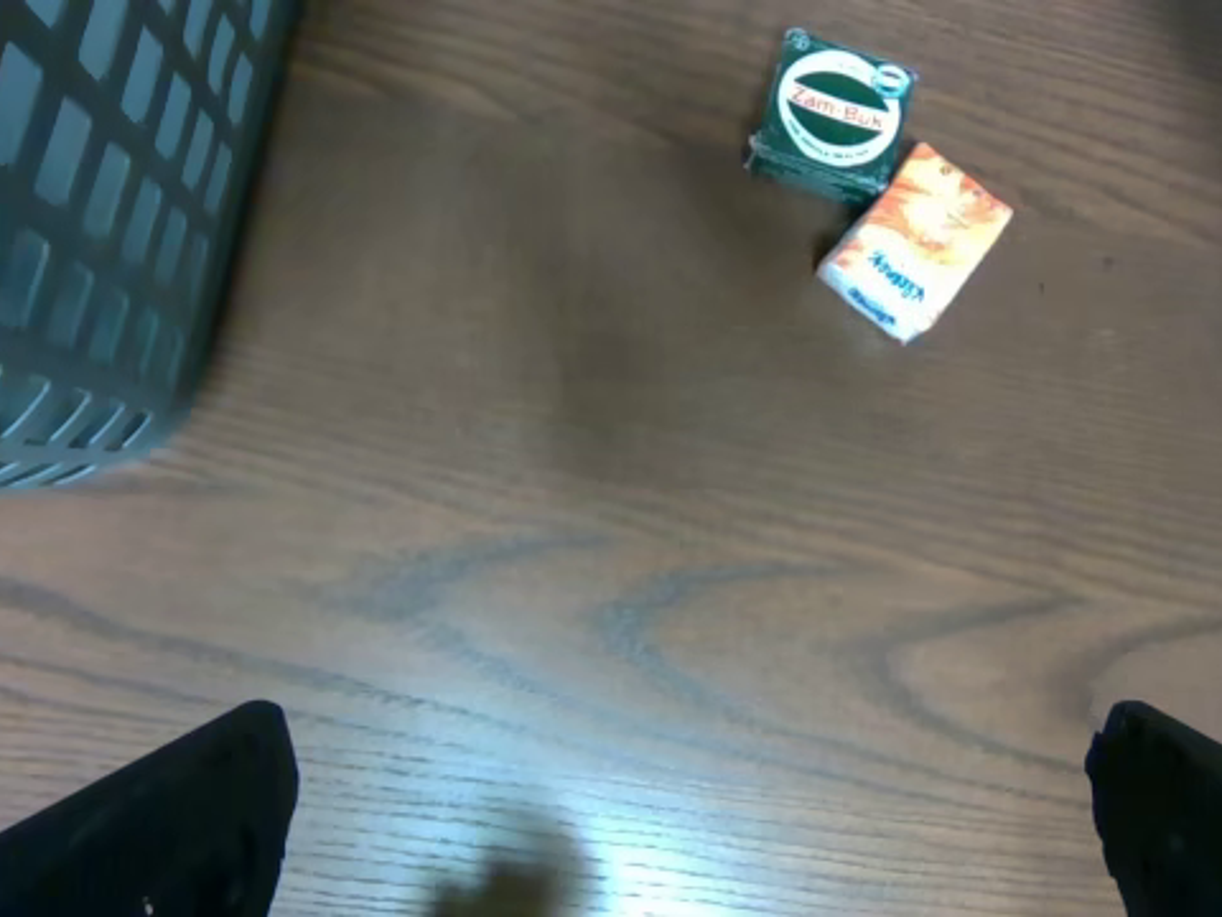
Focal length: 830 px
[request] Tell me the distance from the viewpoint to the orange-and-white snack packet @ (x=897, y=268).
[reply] Approximately 0.354 metres.
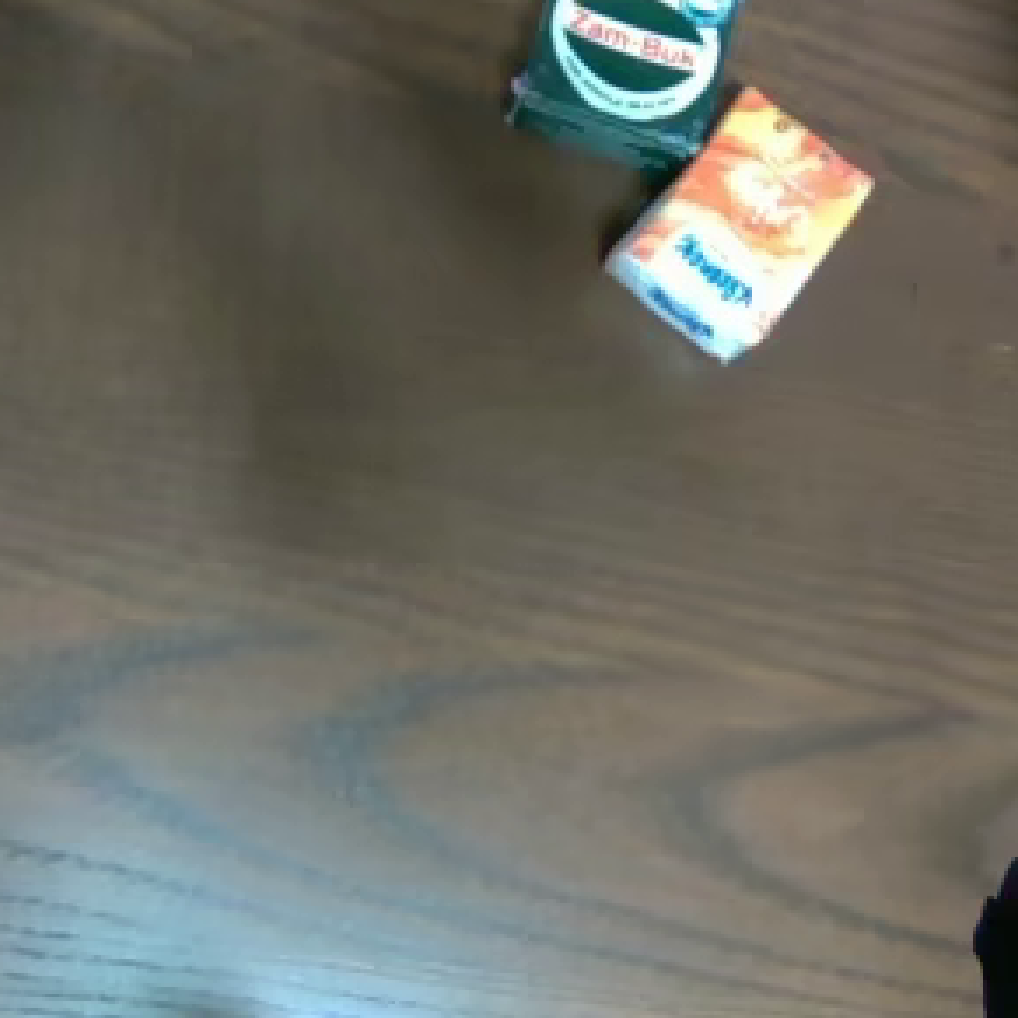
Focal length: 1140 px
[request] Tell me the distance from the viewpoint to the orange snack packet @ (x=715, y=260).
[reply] Approximately 0.354 metres.
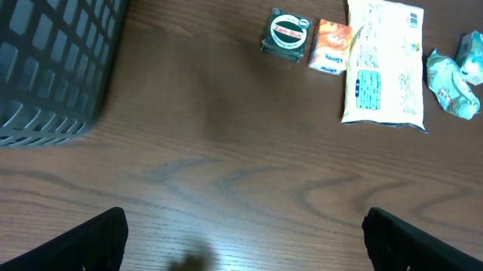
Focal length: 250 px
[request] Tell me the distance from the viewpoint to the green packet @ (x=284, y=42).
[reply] Approximately 0.360 metres.
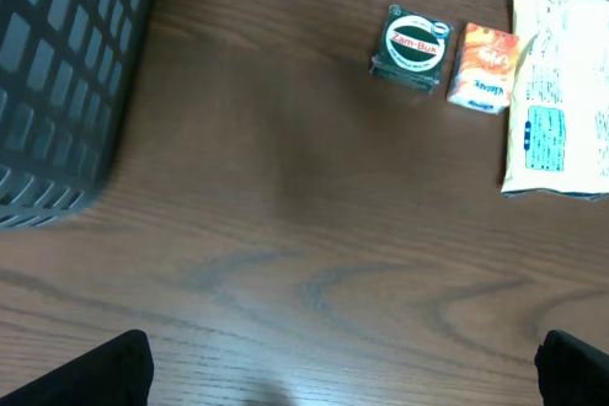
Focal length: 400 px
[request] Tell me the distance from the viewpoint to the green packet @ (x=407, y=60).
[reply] Approximately 0.360 metres.
